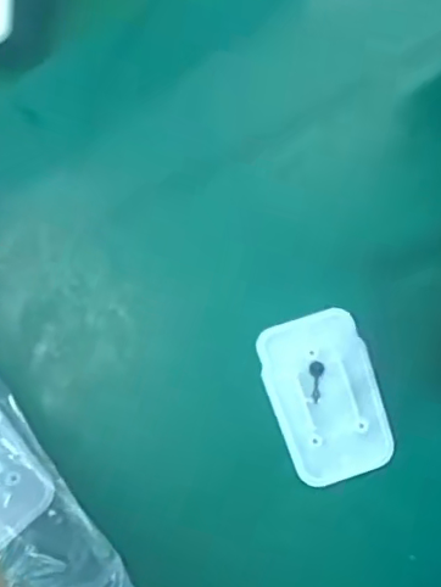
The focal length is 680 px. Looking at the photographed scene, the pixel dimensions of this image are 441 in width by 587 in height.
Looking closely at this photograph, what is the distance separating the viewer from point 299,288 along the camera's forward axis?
33.8 centimetres

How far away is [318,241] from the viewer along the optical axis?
0.34 meters

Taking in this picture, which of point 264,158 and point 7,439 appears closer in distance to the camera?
point 7,439

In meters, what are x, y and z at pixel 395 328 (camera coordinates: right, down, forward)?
(0.089, 0.018, 0.337)

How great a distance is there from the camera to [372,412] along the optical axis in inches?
11.21

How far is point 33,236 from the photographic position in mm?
317

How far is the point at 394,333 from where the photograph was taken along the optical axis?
337 mm

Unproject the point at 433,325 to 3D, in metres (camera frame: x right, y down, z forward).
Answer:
(0.108, 0.016, 0.334)

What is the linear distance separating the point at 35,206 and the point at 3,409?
0.09m

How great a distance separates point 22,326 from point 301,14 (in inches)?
8.46

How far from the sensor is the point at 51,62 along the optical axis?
1.112ft

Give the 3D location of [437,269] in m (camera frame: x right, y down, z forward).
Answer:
(0.109, -0.012, 0.330)

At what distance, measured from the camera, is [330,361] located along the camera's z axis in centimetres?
29.0

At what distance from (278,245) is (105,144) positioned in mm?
96

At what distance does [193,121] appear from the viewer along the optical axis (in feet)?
1.12

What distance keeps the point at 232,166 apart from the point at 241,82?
0.166 feet

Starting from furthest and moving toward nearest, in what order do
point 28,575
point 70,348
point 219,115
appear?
point 219,115 → point 70,348 → point 28,575

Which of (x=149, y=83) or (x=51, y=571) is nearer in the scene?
(x=51, y=571)

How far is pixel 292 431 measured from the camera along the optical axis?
0.28m

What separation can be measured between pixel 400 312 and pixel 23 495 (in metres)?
0.19

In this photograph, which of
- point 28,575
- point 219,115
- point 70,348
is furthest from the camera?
point 219,115

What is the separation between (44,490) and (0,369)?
5.5 cm

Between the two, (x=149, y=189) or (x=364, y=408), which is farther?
(x=149, y=189)
